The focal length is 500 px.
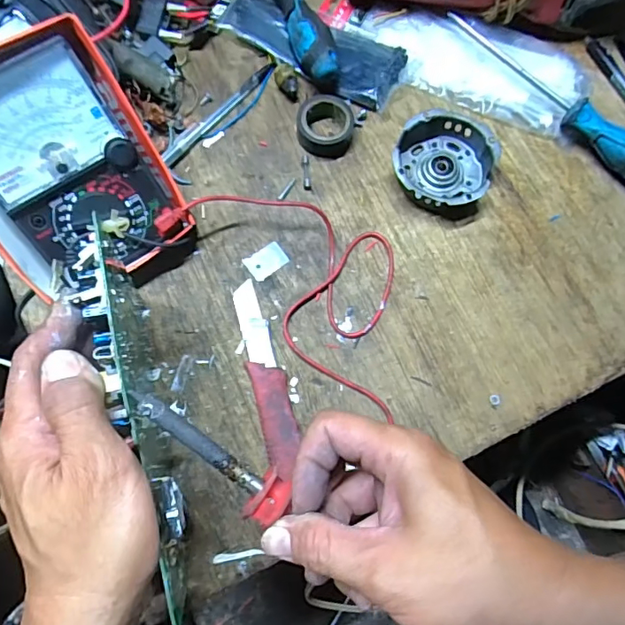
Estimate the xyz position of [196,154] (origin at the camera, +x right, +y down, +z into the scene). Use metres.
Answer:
(-0.102, -0.139, 0.440)

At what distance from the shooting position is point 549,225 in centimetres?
43.2

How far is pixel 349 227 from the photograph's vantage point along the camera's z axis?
16.81 inches

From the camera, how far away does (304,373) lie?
1.292ft

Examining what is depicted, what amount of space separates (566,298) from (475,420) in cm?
13.1

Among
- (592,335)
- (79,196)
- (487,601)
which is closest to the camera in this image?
(487,601)

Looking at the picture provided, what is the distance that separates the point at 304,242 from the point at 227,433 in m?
0.17

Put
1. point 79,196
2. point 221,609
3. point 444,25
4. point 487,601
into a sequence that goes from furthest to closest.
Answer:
point 221,609 → point 444,25 → point 79,196 → point 487,601

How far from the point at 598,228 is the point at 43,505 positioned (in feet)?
1.48

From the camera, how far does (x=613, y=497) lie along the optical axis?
582mm

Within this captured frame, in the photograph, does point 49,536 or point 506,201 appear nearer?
point 49,536

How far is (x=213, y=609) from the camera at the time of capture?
0.64 metres

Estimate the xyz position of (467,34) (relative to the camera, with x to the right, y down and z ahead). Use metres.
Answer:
(0.142, -0.255, 0.458)

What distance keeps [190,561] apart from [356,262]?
25.8 centimetres

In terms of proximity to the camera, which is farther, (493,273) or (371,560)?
(493,273)

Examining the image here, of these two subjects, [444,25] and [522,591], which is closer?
[522,591]

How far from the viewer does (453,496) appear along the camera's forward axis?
8.22 inches

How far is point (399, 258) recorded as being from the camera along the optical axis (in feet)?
1.38

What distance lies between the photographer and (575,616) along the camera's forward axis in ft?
0.63

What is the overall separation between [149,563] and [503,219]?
372 mm

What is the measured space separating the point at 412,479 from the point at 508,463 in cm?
45.8

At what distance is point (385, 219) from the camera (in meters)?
0.43

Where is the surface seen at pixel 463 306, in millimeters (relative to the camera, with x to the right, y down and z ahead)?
(123, -5, 410)
